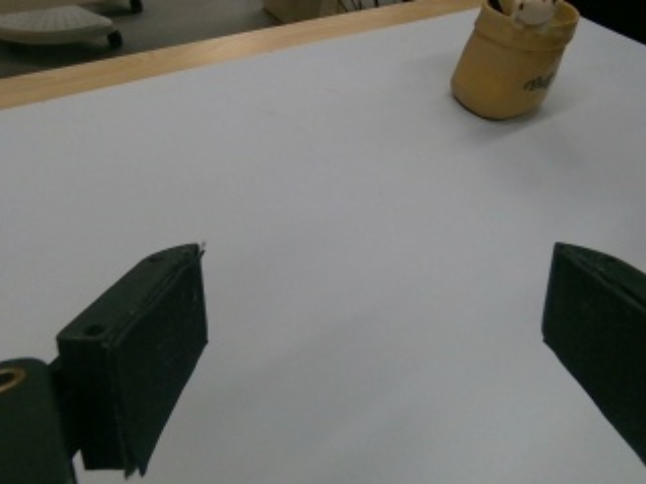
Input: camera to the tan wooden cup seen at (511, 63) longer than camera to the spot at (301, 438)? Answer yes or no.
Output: Yes.
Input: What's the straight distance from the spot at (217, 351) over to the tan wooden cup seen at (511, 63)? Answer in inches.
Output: ~11.6 in
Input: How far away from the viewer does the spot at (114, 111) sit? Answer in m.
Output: Maybe 0.339 m.
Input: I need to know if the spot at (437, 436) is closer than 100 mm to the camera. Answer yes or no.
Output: No.
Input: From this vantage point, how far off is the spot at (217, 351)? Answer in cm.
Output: About 21.0 cm.
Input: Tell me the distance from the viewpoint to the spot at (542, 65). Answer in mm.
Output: It's about 331 mm away.
